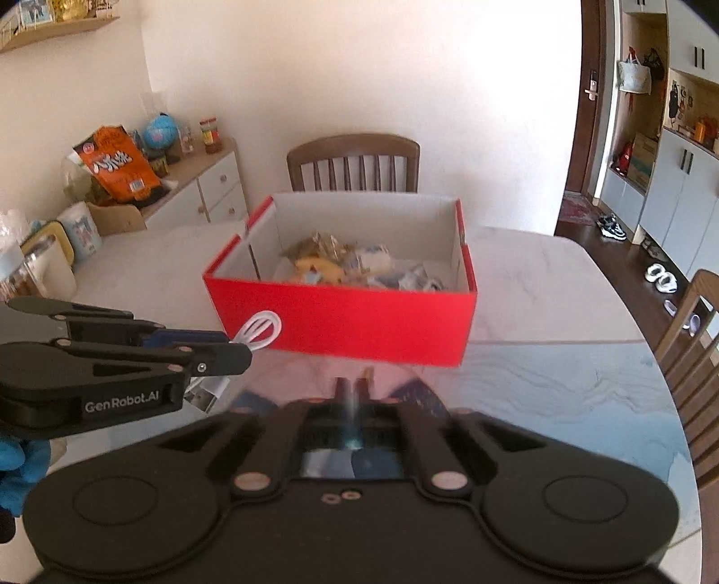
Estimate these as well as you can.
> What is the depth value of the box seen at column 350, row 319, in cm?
That's 32.3 centimeters.
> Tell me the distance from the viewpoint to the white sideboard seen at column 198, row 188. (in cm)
Estimated at 91.1 centimeters.
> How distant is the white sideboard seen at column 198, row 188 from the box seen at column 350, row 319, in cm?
Somewhere around 84.4 centimeters.
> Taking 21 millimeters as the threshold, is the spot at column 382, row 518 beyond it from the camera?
yes
